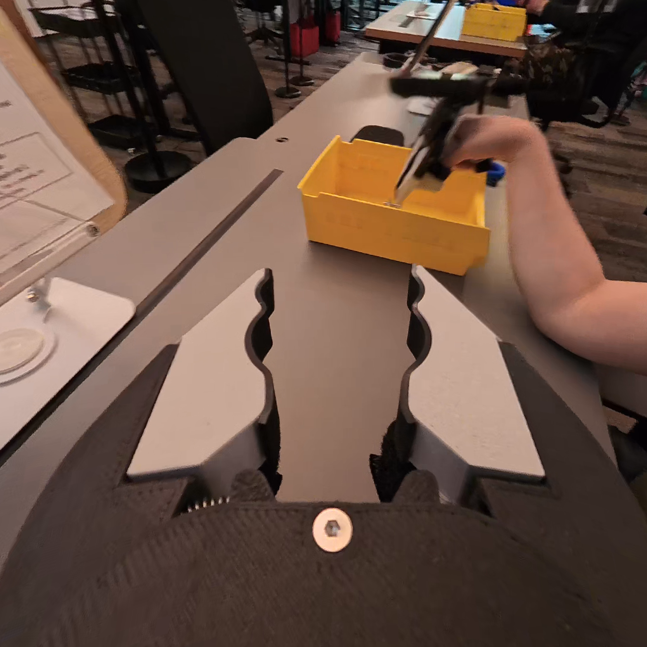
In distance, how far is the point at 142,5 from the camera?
2.272 feet

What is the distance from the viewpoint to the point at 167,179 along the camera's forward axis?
6.105 feet

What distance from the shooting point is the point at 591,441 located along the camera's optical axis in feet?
0.213

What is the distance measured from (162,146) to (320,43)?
3541 millimetres

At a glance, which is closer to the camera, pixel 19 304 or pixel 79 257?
pixel 19 304

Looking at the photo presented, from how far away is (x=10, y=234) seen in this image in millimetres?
298

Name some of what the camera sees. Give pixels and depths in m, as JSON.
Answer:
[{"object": "yellow bin", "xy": [393, 233], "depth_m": 0.489}, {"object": "grey desk", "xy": [215, 250], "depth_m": 0.540}]

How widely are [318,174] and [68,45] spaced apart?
523.5 centimetres

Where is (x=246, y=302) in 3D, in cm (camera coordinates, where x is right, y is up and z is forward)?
(-2.4, 0.8, 11.0)

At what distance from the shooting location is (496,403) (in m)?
0.074

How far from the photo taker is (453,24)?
5.423 ft

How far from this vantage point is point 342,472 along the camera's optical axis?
340mm

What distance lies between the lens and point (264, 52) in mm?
3889

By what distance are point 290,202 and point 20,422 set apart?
0.497 m

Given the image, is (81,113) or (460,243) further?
(81,113)

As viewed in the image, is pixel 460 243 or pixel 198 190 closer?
pixel 460 243

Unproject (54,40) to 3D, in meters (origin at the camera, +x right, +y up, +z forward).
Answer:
(-3.148, 3.368, 3.873)

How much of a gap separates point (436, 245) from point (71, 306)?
509 mm
